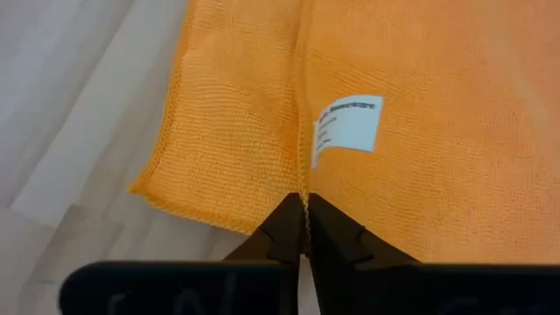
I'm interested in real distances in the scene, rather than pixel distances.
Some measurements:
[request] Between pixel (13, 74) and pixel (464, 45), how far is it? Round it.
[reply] 23 cm
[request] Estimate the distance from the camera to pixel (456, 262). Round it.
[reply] 14 cm
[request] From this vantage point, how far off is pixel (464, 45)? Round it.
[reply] 16 cm
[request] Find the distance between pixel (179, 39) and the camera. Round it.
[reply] 14 cm
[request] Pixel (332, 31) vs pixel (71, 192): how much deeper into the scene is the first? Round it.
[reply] 2 cm
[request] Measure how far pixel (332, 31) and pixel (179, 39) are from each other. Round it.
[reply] 8 cm
